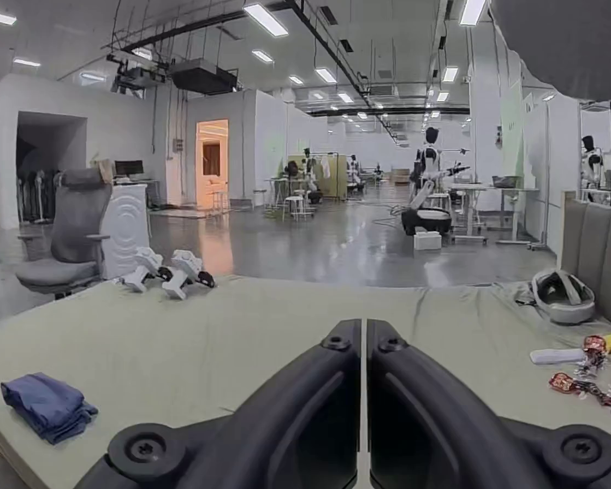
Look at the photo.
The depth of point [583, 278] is 77cm.
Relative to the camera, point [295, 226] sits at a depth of 538cm.
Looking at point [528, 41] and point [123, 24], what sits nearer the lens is point [528, 41].
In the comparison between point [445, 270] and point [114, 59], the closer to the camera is point [445, 270].
